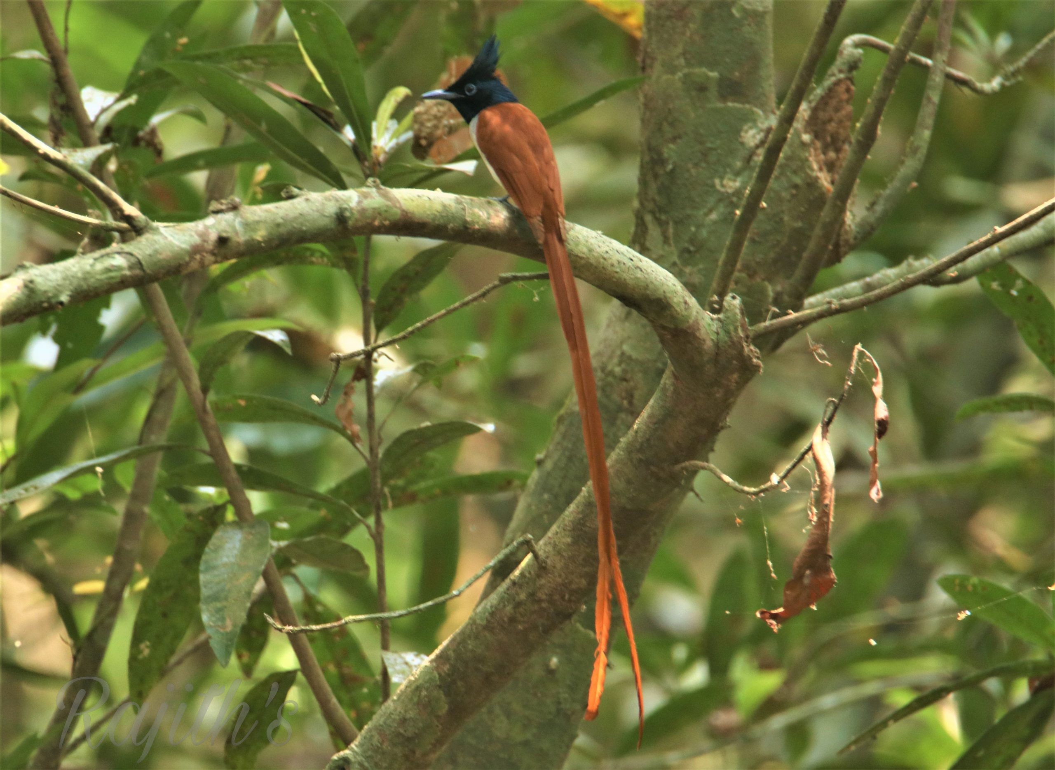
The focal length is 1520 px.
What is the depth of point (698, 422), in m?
0.791
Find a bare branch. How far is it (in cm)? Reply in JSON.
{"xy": [244, 509], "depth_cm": 87.9}
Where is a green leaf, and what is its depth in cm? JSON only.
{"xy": [200, 341], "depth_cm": 103.7}
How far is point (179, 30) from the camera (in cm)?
104.1
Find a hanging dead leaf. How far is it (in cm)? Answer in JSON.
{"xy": [817, 541], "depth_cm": 74.1}
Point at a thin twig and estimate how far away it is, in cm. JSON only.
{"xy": [375, 469], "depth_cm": 90.4}
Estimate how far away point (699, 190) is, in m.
0.969
